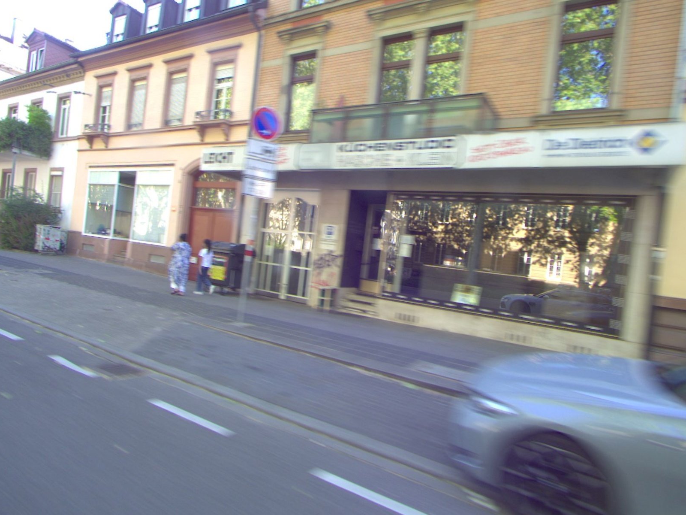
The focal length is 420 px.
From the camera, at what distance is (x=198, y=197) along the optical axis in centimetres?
1539

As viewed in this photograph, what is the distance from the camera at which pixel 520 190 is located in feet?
29.7

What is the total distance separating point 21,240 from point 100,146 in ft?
16.3

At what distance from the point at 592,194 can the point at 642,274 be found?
1.68m

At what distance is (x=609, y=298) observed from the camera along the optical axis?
8.85 metres

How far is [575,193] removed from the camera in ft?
28.0

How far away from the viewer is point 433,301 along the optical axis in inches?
388

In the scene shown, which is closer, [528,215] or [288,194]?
[528,215]

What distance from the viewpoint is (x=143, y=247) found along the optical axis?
51.2 ft

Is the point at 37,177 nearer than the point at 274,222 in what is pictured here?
No

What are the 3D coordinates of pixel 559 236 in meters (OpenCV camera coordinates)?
(7.63, -0.71, 15.15)

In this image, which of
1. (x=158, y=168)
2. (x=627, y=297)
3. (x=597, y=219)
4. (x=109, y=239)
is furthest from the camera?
(x=109, y=239)

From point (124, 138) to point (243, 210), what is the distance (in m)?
7.32

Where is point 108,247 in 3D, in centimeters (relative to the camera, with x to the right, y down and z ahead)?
(-946, -39, 1684)

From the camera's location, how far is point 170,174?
1516 cm

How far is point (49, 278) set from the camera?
11.4 m

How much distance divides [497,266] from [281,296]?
251 inches

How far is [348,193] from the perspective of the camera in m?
11.3

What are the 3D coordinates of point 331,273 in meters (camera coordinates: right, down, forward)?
(-0.33, 0.41, 11.36)

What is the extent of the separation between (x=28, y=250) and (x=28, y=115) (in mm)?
6278

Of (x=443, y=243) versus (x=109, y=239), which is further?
(x=109, y=239)

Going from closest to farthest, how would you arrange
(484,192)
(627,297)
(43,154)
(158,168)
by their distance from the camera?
1. (627,297)
2. (484,192)
3. (158,168)
4. (43,154)

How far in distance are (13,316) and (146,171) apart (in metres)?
9.82
